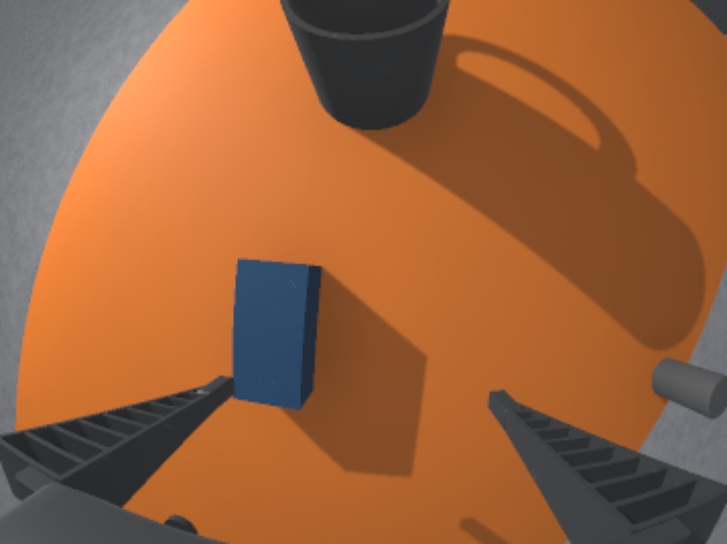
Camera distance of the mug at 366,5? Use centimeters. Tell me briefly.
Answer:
15.9 centimetres or so.
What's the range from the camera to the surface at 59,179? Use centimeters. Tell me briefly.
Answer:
Somewhere near 89.9 centimetres.
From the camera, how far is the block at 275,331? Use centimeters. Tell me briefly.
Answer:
16.5 centimetres from the camera.
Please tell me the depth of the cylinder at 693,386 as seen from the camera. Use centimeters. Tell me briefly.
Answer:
Roughly 13.5 centimetres from the viewpoint.
